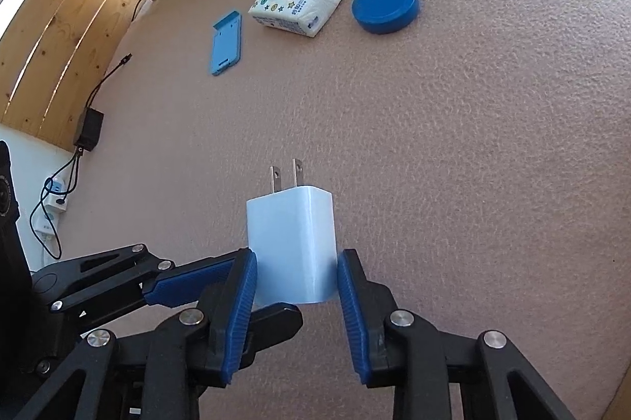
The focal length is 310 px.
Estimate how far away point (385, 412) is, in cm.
12.7
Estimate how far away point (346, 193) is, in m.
0.182
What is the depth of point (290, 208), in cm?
12.3
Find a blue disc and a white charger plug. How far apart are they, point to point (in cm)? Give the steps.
Blue disc: at (385, 5), depth: about 18.9 cm
White charger plug: at (289, 224), depth: about 12.1 cm
Offset in the image plane: about 15.4 cm
Depth offset = 18.9 - 12.1 = 6.8 cm
Total distance = sqrt(offset in the image plane^2 + depth offset^2) = sqrt(15.4^2 + 6.8^2) = 16.8 cm
